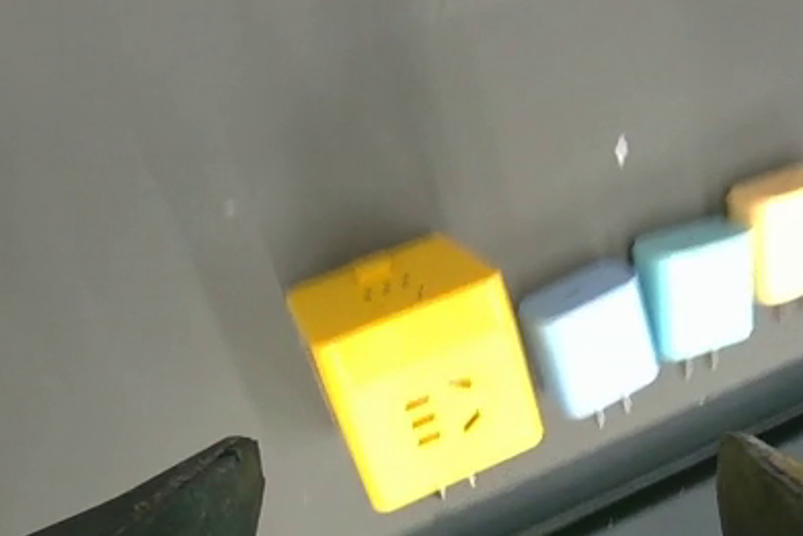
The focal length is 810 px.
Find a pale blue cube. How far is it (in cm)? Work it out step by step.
Location: (582, 325)
Opposite edges: (568, 277), (615, 404)
Span in pixels = sqrt((615 - 568)^2 + (404 - 277)^2) = 135 px
Physical span ≈ 5.1 cm
Depth = focal length * physical span / span in pixels = 810 * 5.1 / 135 = 30.6 cm
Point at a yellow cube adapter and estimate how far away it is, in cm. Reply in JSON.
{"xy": [409, 329], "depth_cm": 22.8}
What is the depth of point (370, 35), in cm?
25.4
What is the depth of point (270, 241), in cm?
26.4
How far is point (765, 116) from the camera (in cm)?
31.7
